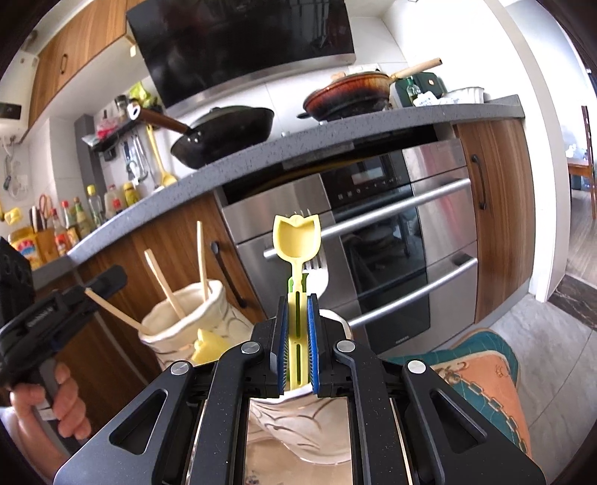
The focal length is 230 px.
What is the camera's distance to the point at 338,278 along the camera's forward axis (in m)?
0.478

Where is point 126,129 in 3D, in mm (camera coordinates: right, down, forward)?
(-773, -525, 712)

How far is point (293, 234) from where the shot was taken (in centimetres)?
13.8

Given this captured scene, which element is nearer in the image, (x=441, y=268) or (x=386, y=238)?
(x=386, y=238)

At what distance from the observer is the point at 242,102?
2.767ft

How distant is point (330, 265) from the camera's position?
0.467 m

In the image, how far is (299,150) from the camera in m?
0.375

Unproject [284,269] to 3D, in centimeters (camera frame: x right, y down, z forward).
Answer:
(-2.9, 4.6, 45.5)

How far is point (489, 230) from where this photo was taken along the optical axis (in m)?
0.499

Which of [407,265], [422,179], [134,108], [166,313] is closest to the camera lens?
[166,313]

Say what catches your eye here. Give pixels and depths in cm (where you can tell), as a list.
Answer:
- grey counter (261,157): 37.1 cm
- steel oven (373,239): 46.5 cm
- metal fork (316,272)
- yellow tulip-shaped spoon (297,239): 13.8 cm

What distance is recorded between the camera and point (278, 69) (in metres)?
0.771

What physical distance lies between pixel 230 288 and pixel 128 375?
453 millimetres

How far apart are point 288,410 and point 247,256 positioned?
36.0cm

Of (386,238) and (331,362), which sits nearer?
(331,362)

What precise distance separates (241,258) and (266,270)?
0.184 ft

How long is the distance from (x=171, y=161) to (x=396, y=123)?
2.986 ft

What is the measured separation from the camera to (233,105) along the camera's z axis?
565 mm
